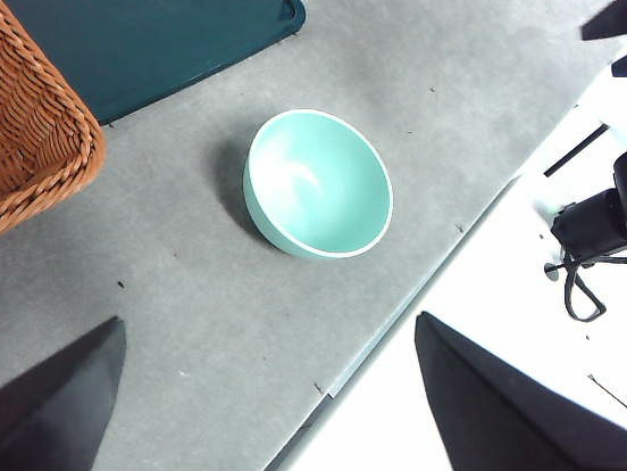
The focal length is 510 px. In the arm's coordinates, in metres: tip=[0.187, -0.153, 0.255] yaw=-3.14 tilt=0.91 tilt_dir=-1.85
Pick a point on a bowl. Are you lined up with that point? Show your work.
Bowl: pixel (319, 184)
Where the gripper would land if lowered straight down: (142, 429)
Error right in the image ≈ 0.128 m
Error up in the image ≈ 0.199 m
Image right, in the arm's axes = (cos(yaw), sin(yaw)) = (cos(-3.14), sin(-3.14)) = (-1.000, -0.002)
Image up, in the arm's axes = (-sin(yaw), cos(yaw)) = (0.002, -1.000)
Move = error right × image right + error up × image up = 0.128 × (-1.000, -0.002) + 0.199 × (0.002, -1.000) = (-0.128, -0.199) m
Target = tip + move = (0.187, -0.153) + (-0.128, -0.199) = (0.059, -0.352) m
Distance to move = √((-0.128)² + (-0.199)²) = 0.237 m
Lined up (within 0.02 m)? 0.237 ≥ 0.02, so no
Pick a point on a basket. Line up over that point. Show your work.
Basket: pixel (3, 148)
Where the gripper would land if lowered straight down: (142, 429)
Error right in the image ≈ -0.113 m
Error up in the image ≈ 0.166 m
Image right, in the arm's axes = (cos(yaw), sin(yaw)) = (cos(-3.14), sin(-3.14)) = (-1.000, -0.002)
Image up, in the arm's axes = (-sin(yaw), cos(yaw)) = (0.002, -1.000)
Move = error right × image right + error up × image up = -0.113 × (-1.000, -0.002) + 0.166 × (0.002, -1.000) = (0.113, -0.166) m
Target = tip + move = (0.187, -0.153) + (0.113, -0.166) = (0.300, -0.319) m
Distance to move = √(0.113² + (-0.166)²) = 0.201 m
Lined up before the move (within 0.02 m)? 0.201 ≥ 0.02, so no
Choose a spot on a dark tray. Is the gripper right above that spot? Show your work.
Dark tray: pixel (140, 10)
Where the gripper would land if lowered straight down: (142, 429)
Error right in the image ≈ -0.043 m
Error up in the image ≈ 0.324 m
Image right, in the arm's axes = (cos(yaw), sin(yaw)) = (cos(-3.14), sin(-3.14)) = (-1.000, -0.002)
Image up, in the arm's axes = (-sin(yaw), cos(yaw)) = (0.002, -1.000)
Move = error right × image right + error up × image up = -0.043 × (-1.000, -0.002) + 0.324 × (0.002, -1.000) = (0.044, -0.324) m
Target = tip + move = (0.187, -0.153) + (0.044, -0.324) = (0.231, -0.477) m
Distance to move = √(0.044² + (-0.324)²) = 0.327 m
Lined up (within 0.02 m)? 0.327 ≥ 0.02, so no
